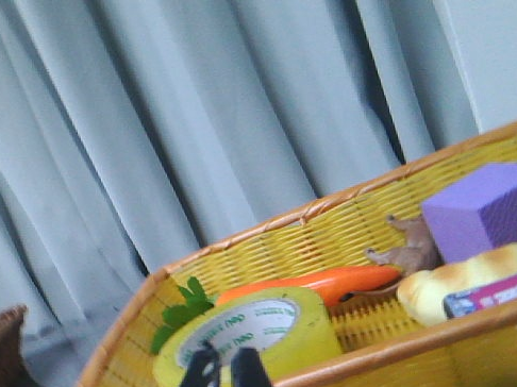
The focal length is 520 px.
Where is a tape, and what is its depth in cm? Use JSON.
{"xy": [281, 321], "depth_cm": 34.7}
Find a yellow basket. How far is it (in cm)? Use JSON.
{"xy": [406, 377], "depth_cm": 21.6}
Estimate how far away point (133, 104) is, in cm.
65.1
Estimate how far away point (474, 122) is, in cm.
58.1
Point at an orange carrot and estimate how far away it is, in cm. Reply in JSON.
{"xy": [335, 282], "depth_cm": 38.8}
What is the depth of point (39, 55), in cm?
62.1
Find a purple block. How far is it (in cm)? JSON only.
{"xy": [498, 206], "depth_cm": 31.1}
